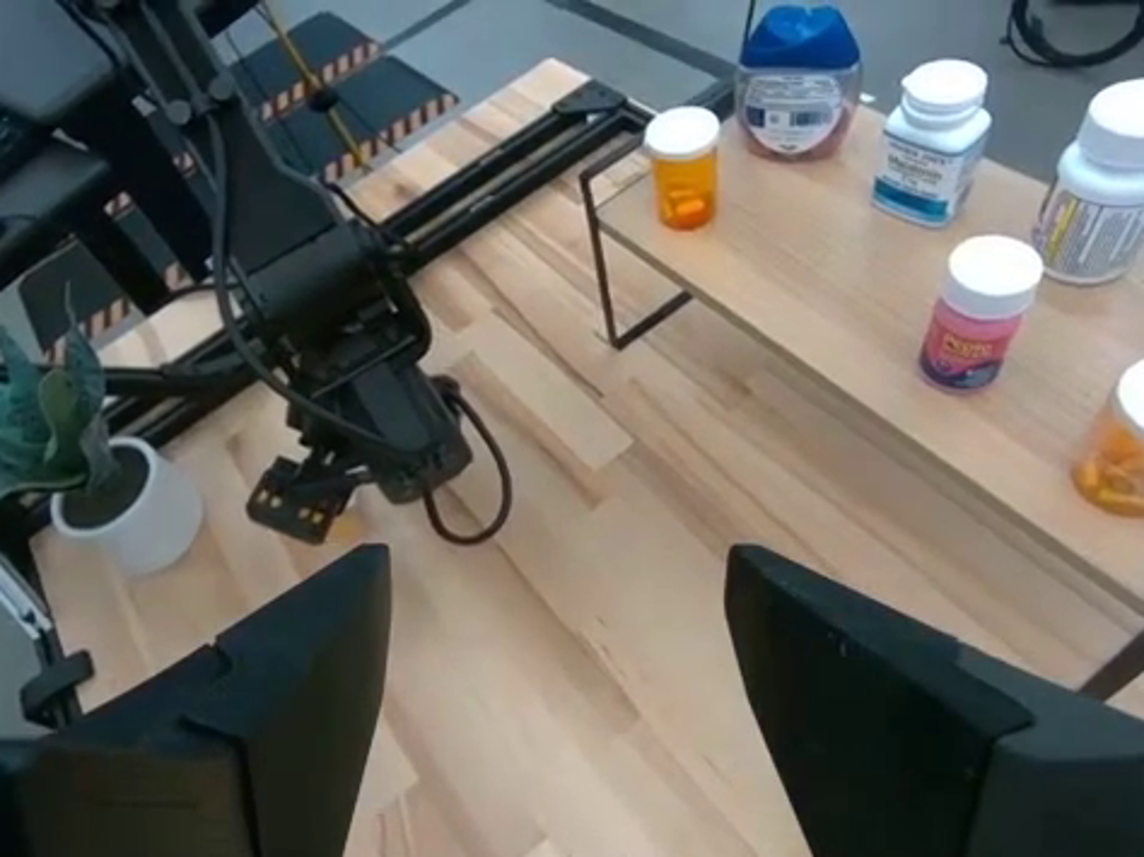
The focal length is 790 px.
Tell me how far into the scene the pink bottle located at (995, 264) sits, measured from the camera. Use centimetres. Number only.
36
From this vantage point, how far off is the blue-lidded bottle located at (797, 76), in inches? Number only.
19
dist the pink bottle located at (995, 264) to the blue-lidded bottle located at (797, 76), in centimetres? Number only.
20
